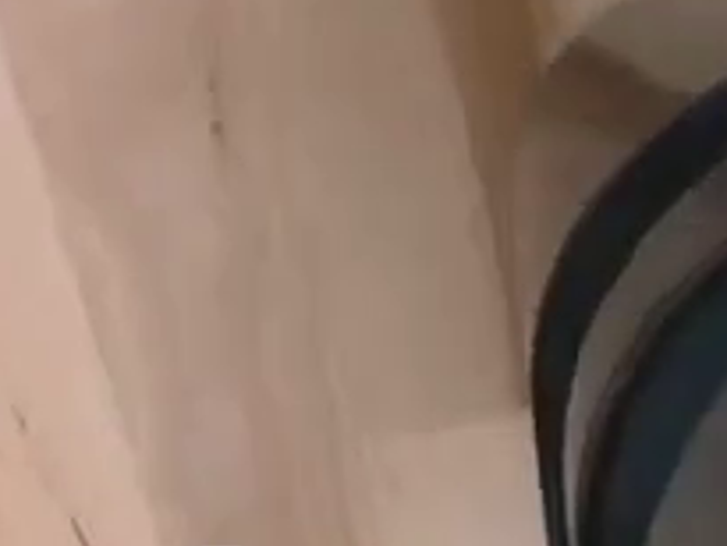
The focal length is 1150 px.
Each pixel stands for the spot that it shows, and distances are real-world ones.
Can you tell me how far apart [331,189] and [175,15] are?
42 mm

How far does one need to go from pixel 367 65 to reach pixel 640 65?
0.06 m

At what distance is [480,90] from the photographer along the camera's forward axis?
0.22m

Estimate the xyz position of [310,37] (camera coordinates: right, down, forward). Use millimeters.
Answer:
(-10, -42, 214)

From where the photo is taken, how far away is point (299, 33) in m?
0.21

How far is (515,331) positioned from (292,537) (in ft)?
0.22

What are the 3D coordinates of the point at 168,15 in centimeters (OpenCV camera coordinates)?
(-3.5, -4.6, 21.1)

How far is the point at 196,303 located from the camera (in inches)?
9.01

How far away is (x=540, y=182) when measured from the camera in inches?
8.32

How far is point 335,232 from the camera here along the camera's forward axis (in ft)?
0.74

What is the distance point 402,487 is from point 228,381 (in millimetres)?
44

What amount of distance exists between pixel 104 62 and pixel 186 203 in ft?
0.10

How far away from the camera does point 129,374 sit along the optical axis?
23.3 cm

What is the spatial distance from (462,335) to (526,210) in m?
0.03

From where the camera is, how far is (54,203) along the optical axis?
0.727 ft

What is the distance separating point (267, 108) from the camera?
0.22 m

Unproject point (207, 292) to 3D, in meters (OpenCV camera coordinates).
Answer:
(-0.031, 0.004, 0.228)

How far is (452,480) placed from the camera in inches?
9.55
